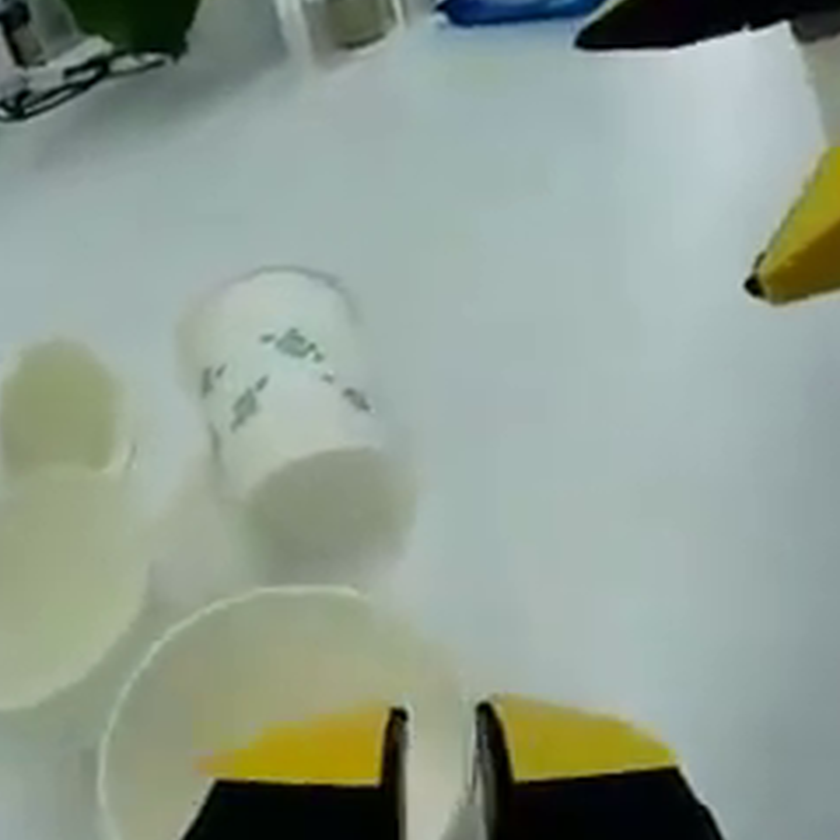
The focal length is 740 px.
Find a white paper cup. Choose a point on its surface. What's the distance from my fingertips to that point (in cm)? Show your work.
Where the fingertips would meet: at (419, 642), depth: about 12.4 cm
White paper cup: at (271, 341), depth: about 24.2 cm
Forward = object depth - fingertip depth = 24.2 - 12.4 = 11.8 cm
Right of the fingertips: about -5.1 cm
Down from the fingertips: about -5.5 cm
Total distance = sqrt(forward^2 + right^2 + down^2) = sqrt(11.8^2 + (-5.1)^2 + (-5.5)^2) = 14.0 cm
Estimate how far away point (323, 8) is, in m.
0.710
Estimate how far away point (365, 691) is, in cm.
13.4
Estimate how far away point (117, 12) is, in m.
0.638
